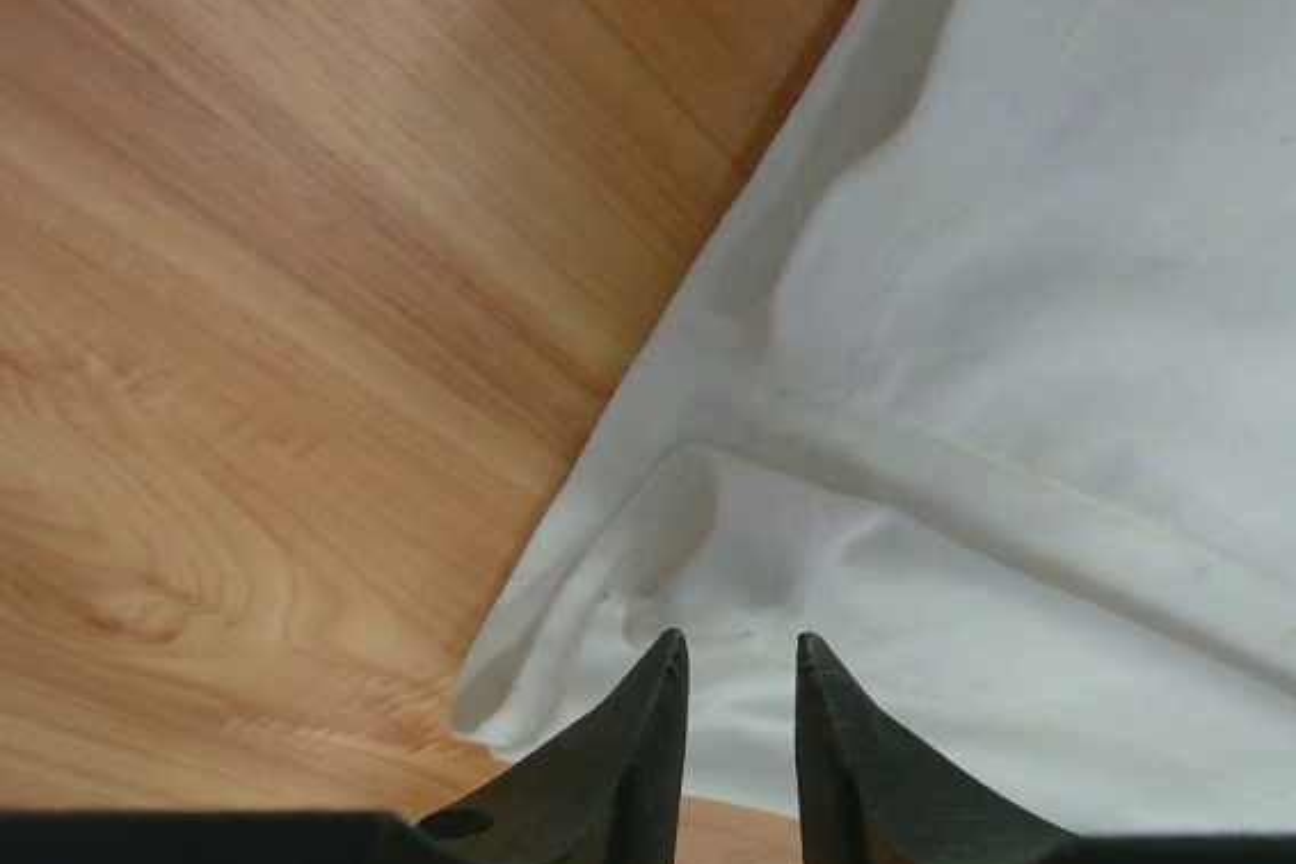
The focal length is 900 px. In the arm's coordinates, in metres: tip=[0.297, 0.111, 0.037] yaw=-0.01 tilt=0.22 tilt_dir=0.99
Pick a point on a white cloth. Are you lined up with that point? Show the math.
White cloth: at (1048, 387)
Where the gripper would land: (727, 578)
Gap right in the image ≈ 0.054 m
Gap up in the image ≈ 0.037 m
Image right, in the arm's axes = (cos(yaw), sin(yaw)) = (cos(-0.01), sin(-0.01)) = (1.000, -0.010)
Image up, in the arm's axes = (-sin(yaw), cos(yaw)) = (0.010, 1.000)
Move = gap right · image right + gap up · image up = 0.054 · (1.000, -0.010) + 0.037 · (0.010, 1.000) = (0.054, 0.036) m
Target = tip + move = (0.297, 0.111) + (0.054, 0.036) = (0.351, 0.147) m
Distance to move = √(0.054² + 0.036²) = 0.065 m
Lined up (within 0.02 m)? 0.065 ≥ 0.02, so no
